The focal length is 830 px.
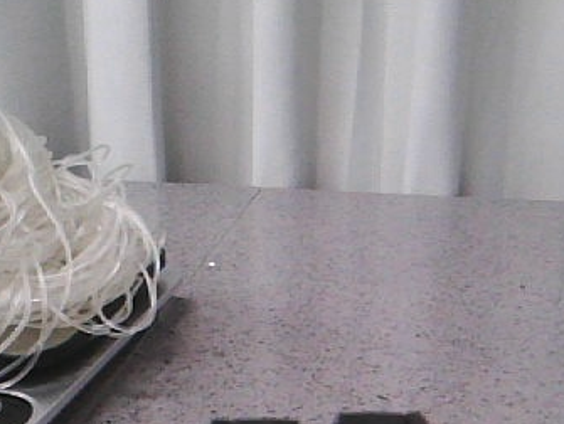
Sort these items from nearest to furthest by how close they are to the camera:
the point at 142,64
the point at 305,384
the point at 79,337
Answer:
the point at 79,337
the point at 305,384
the point at 142,64

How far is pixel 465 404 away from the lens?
14.41 inches

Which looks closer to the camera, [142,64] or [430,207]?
[430,207]

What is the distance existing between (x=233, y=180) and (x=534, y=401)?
0.431m

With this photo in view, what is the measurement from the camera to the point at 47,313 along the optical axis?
0.340 metres

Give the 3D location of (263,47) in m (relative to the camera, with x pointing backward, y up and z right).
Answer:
(-0.702, 0.137, -0.015)

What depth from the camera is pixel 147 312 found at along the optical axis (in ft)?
1.332

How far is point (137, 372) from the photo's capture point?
1.277 ft

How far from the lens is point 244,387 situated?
0.377 meters

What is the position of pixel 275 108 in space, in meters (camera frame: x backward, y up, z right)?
(-0.717, 0.089, -0.006)

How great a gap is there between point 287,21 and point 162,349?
364 mm

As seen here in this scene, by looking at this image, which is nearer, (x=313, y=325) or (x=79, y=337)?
(x=79, y=337)

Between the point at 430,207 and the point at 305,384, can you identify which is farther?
the point at 430,207

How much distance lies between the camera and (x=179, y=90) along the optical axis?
2.438ft

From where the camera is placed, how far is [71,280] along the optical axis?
1.129ft

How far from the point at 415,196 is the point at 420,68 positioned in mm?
107

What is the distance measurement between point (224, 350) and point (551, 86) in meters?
0.413

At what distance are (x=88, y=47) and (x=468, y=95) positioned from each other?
330 millimetres

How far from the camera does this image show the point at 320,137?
2.408 ft

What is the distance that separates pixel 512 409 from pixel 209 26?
479mm

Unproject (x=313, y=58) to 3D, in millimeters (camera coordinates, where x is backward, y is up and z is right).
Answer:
(-712, 131, 27)

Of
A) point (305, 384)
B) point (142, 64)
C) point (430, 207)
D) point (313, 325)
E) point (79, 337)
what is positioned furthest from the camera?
point (142, 64)

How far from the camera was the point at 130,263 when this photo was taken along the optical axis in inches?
14.89
